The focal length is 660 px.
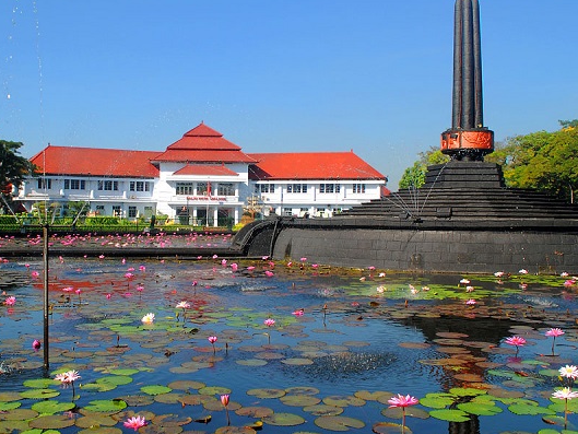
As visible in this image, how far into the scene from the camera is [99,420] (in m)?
3.88

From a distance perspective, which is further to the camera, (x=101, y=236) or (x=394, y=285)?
(x=101, y=236)

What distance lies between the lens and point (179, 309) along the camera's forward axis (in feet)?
26.9

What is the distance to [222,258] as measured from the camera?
1710cm

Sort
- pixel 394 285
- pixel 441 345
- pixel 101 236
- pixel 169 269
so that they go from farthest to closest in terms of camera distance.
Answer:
pixel 101 236
pixel 169 269
pixel 394 285
pixel 441 345

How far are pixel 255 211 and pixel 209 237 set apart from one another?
60.7 ft

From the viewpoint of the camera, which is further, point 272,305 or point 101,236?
point 101,236

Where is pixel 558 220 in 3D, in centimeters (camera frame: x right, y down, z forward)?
(536, 6, 1362)

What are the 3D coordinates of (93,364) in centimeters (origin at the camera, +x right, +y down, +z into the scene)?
(-159, 120, 524)

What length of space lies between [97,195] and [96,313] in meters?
51.0

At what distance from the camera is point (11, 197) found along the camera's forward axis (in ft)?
165

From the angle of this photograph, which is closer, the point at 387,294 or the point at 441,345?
the point at 441,345

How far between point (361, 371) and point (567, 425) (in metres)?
1.62

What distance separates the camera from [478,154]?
18.4 metres

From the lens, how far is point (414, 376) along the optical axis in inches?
206

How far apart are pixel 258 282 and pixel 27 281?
4.09 meters

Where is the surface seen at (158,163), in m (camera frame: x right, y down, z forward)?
(-12.14, -5.00, 60.37)

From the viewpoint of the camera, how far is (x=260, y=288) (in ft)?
35.6

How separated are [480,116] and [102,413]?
16306 mm

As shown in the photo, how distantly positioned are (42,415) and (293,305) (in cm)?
519

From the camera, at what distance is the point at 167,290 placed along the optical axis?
10370 millimetres

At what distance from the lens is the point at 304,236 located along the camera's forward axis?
16388mm

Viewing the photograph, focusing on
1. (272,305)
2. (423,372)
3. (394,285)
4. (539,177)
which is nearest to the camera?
(423,372)
